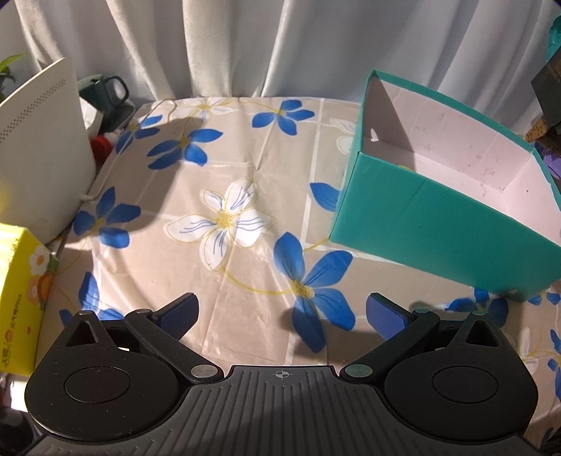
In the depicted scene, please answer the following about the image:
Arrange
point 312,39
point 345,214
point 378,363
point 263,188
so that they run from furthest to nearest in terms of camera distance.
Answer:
point 312,39 → point 263,188 → point 345,214 → point 378,363

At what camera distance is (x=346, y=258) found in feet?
0.813

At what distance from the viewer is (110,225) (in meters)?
0.252

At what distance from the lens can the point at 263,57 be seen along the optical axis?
350 millimetres

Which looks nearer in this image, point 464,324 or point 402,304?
point 464,324

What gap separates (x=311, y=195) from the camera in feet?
0.951

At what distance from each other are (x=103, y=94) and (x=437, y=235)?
517 mm

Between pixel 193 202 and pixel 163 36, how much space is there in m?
0.300

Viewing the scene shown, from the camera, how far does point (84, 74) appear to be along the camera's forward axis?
1.040 ft

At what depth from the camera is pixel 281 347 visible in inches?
7.81

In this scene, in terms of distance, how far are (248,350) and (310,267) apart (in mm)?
94

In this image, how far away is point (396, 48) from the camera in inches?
13.73

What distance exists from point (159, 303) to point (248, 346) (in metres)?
0.088

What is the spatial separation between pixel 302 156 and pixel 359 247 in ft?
0.479

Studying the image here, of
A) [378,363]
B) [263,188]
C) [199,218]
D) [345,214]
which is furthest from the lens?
[263,188]

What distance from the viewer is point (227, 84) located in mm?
382

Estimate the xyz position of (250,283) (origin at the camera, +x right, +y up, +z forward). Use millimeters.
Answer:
(-27, -46, 228)

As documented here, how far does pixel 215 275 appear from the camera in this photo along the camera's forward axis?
231 mm

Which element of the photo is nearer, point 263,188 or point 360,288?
point 360,288

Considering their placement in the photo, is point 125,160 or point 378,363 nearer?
point 378,363

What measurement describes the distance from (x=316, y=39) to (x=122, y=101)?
1.188 feet

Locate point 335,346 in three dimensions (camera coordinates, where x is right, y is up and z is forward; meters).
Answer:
(0.045, -0.095, 0.200)

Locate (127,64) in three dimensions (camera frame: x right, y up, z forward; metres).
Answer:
(-0.265, 0.290, 0.328)
